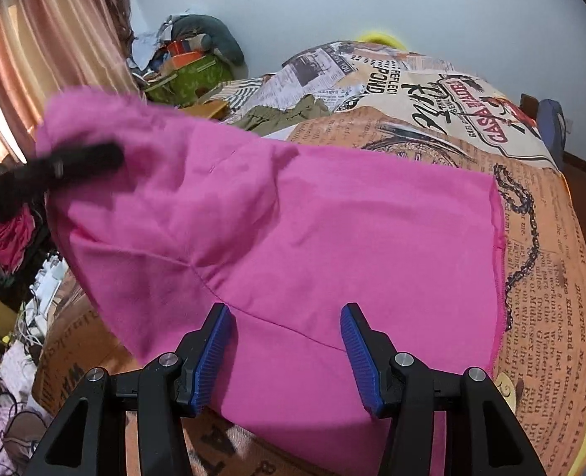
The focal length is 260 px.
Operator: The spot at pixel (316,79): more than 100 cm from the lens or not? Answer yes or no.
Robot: No
